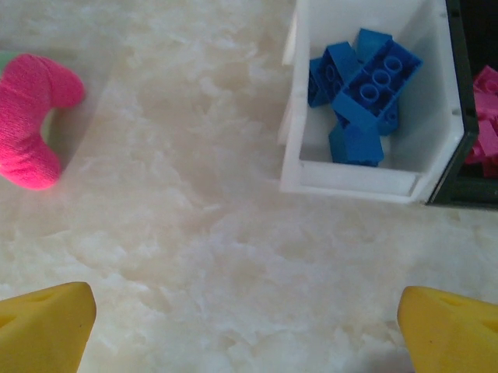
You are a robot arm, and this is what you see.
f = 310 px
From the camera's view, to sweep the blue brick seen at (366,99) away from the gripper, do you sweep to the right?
Yes.

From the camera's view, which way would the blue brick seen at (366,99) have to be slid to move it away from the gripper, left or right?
Right.

